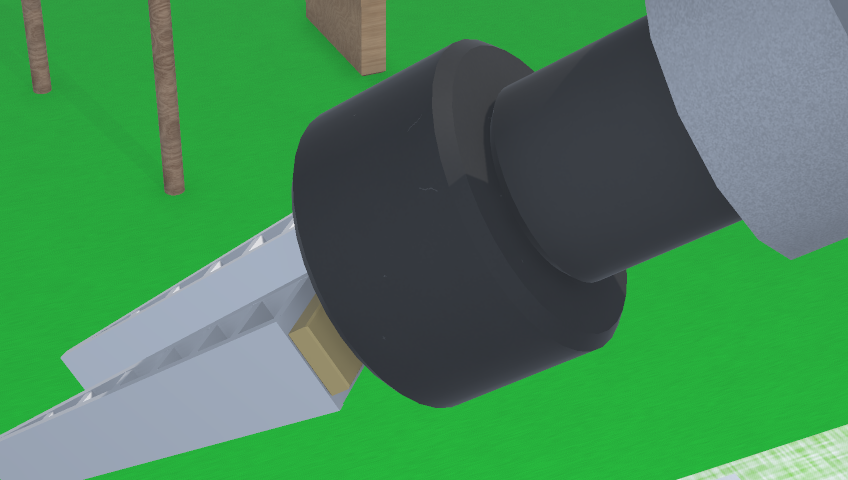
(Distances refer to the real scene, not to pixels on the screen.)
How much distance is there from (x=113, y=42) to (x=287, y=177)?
528 millimetres

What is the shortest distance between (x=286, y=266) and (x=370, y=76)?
6.679 ft

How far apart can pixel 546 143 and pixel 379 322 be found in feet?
0.18

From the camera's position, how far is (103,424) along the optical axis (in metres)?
0.41

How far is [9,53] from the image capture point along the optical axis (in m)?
2.51

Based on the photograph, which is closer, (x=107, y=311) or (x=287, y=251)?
(x=287, y=251)

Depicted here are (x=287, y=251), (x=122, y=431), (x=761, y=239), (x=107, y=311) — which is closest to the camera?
(x=761, y=239)

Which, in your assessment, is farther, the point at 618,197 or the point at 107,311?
the point at 107,311

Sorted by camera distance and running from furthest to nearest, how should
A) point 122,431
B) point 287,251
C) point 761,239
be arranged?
point 287,251
point 122,431
point 761,239

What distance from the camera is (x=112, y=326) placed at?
475mm

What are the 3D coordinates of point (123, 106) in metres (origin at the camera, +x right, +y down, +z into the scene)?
(-0.454, -0.202, 2.362)

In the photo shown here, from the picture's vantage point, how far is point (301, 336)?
36.2 cm

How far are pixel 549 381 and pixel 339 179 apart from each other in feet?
4.82

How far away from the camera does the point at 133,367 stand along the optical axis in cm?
41.0

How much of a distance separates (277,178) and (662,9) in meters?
1.88

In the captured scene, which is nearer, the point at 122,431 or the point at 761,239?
the point at 761,239

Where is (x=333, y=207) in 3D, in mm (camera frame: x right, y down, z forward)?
(-21, -8, 362)

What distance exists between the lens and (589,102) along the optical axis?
1.135 feet

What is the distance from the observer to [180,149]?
6.952 feet

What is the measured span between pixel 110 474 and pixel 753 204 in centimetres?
142.2

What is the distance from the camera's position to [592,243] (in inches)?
13.97

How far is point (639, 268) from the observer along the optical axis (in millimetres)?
2013

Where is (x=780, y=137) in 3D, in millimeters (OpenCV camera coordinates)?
(72, -21, 315)
